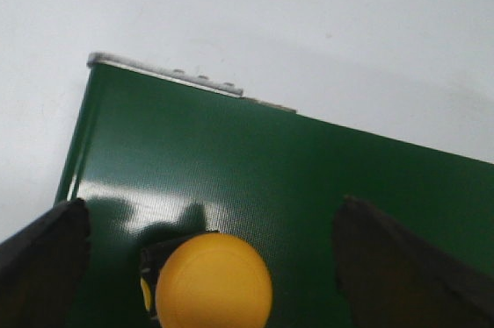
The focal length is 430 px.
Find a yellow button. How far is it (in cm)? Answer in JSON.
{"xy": [214, 289], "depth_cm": 13.0}
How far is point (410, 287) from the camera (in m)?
0.083
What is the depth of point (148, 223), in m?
0.207
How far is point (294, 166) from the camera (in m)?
0.228
